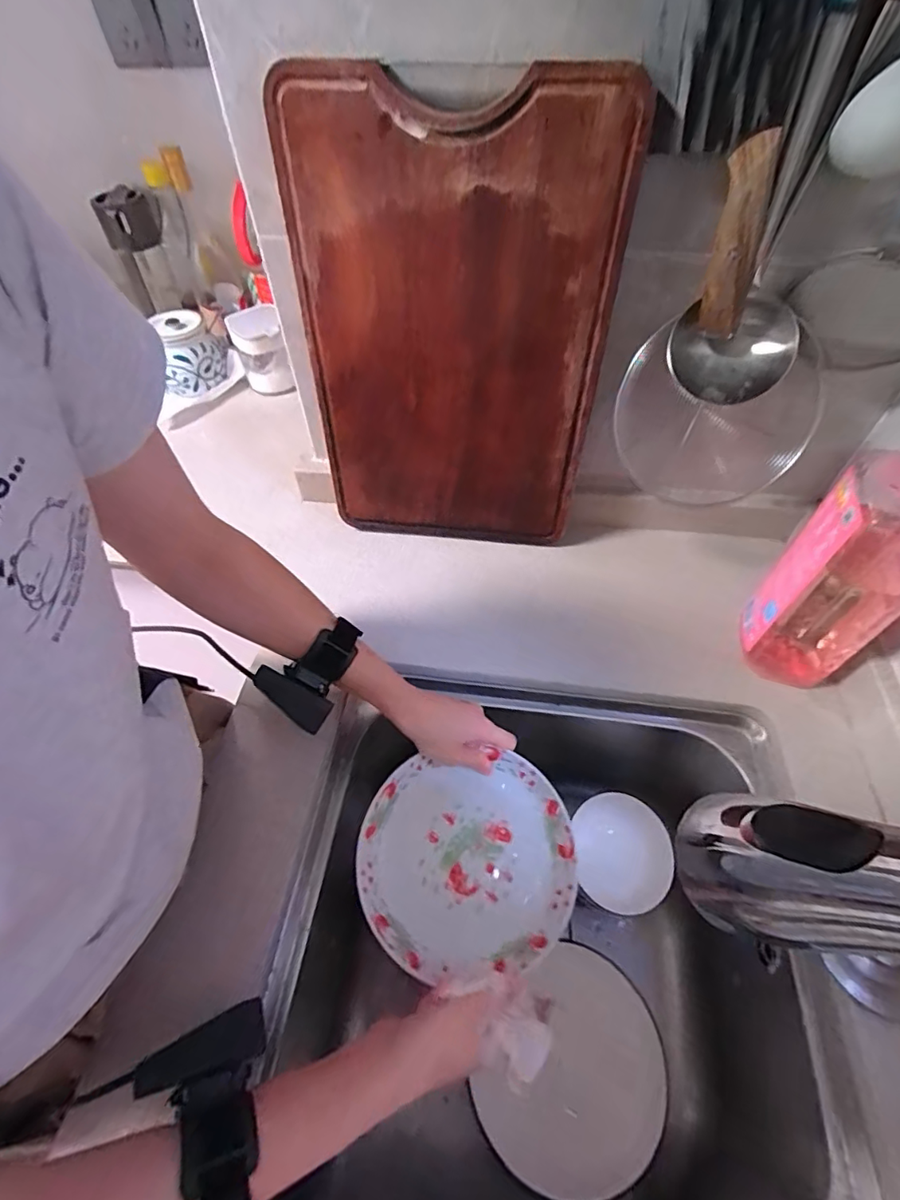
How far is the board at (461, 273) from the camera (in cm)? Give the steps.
Endpoints: (544, 61), (544, 546)
Physical span ~ 44.6 cm
Span in the image = 546 - 61 = 485 px
Focal length ~ 520 px
Depth = focal length * physical span / span in the image = 520 * 44.6 / 485 = 47.8 cm
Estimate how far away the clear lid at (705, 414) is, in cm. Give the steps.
Endpoints: (615, 402), (824, 402)
Physical span ~ 21.1 cm
Span in the image = 824 - 615 = 209 px
Depth = focal length * physical span / span in the image = 520 * 21.1 / 209 = 52.5 cm
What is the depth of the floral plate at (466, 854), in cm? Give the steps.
Endpoints: (426, 758), (426, 985)
Physical span ~ 20.1 cm
Span in the image = 985 - 758 = 227 px
Depth = focal length * physical span / span in the image = 520 * 20.1 / 227 = 46.0 cm
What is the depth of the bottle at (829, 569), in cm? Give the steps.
Endpoints: (899, 452), (743, 656)
Physical span ~ 21.6 cm
Span in the image = sqrt((899 - 743)**2 + (656 - 452)**2) = 257 px
Depth = focal length * physical span / span in the image = 520 * 21.6 / 257 = 43.7 cm
